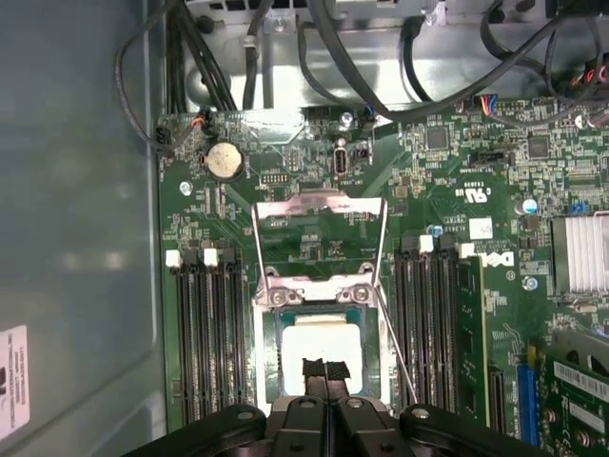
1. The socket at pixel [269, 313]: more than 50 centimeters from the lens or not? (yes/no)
no
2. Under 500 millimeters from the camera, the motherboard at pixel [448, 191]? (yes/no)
yes
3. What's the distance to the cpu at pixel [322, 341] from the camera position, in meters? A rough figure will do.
0.21
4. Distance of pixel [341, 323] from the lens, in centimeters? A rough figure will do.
21
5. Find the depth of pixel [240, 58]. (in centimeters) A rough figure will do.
24
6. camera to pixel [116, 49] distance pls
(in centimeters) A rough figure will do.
18
